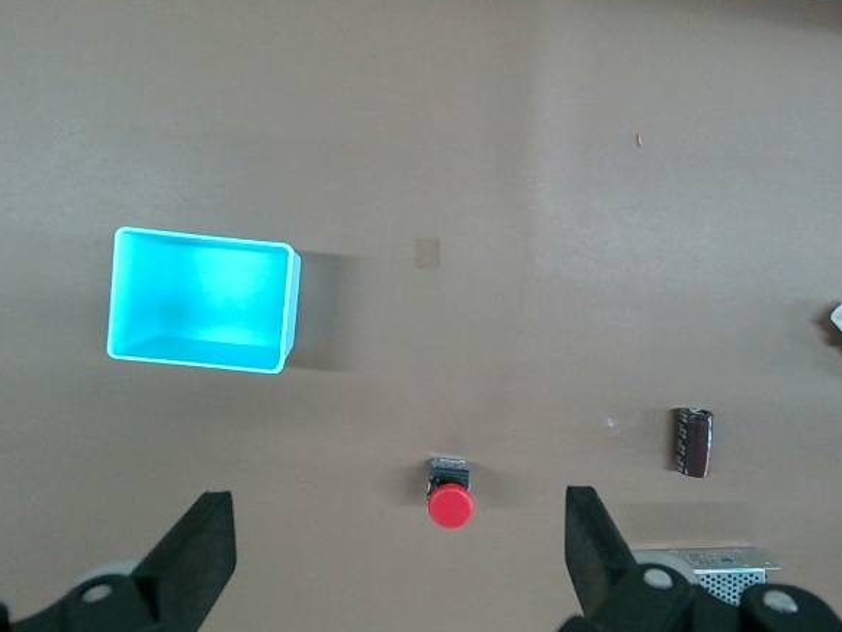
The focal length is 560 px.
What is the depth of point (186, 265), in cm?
52.4
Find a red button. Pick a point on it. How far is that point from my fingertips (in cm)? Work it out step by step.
Where the fingertips would meet: pixel (403, 502), depth ≈ 16.4 cm
Red button: pixel (452, 507), depth ≈ 47.9 cm
Forward = object depth − fingertip depth = 47.9 − 16.4 = 31.5 cm
Right of the fingertips ≈ 2.2 cm
Down from the fingertips ≈ 12.4 cm
Straight-line distance = √(forward² + right² + down²) = √(31.5² + 2.2² + 12.4²) = 33.9 cm
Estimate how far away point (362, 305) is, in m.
0.535
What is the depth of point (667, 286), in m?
0.548
